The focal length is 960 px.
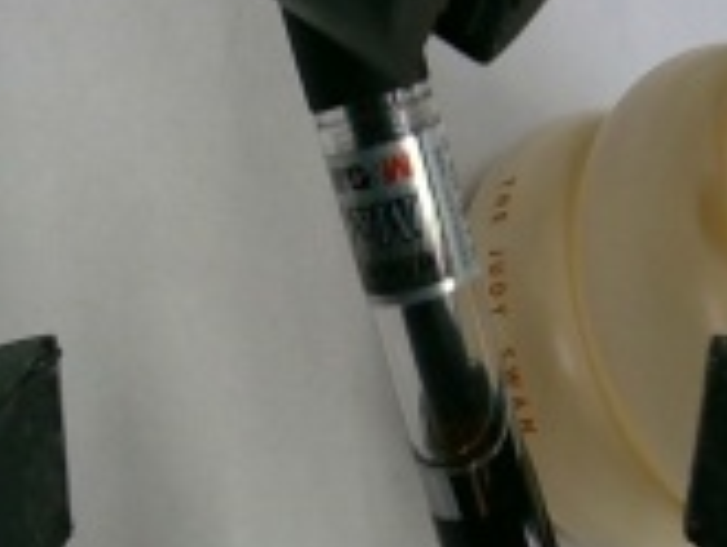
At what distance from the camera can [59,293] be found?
153 mm

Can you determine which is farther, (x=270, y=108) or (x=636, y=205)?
(x=270, y=108)

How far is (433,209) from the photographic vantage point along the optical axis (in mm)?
92

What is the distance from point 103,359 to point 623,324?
3.49 inches

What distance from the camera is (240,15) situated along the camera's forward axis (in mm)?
196

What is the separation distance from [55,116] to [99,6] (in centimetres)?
2.5

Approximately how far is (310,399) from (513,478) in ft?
0.277

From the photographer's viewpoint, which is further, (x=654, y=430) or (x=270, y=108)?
(x=270, y=108)

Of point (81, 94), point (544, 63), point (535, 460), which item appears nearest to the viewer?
point (81, 94)

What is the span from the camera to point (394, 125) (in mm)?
89

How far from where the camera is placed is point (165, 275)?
0.166m

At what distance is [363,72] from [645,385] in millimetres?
100

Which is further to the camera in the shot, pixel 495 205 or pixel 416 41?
pixel 495 205

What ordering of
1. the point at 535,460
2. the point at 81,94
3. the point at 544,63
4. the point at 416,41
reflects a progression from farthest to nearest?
1. the point at 544,63
2. the point at 535,460
3. the point at 81,94
4. the point at 416,41

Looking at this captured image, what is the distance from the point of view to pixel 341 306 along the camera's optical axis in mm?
191

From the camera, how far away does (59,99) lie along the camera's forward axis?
16.3 cm

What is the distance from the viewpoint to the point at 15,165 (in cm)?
15.5

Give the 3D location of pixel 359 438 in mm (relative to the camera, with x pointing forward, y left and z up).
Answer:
(184, 1, -32)

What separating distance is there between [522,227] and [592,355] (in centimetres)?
3.0

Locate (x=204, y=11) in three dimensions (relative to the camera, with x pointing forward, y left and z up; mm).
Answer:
(190, 31, 51)

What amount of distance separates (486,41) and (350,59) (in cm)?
1.3

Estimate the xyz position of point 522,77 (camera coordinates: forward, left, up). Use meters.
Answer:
(0.251, -0.040, 0.050)

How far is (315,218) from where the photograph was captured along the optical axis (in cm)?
19.3
